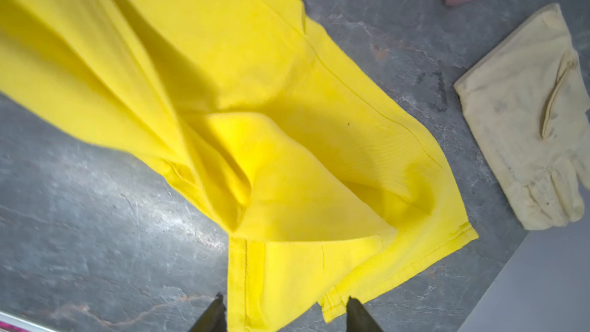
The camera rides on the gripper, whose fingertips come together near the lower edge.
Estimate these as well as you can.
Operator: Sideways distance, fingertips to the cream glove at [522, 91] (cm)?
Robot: right: 27.6 cm
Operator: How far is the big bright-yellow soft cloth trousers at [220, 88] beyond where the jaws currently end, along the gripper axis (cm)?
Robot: 15.4 cm
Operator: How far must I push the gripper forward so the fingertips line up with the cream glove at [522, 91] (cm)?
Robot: 21.3 cm
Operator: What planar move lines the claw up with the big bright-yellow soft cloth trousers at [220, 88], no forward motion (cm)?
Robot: left: 5.9 cm; up: 7.6 cm
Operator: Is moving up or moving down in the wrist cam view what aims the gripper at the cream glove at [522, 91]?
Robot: up
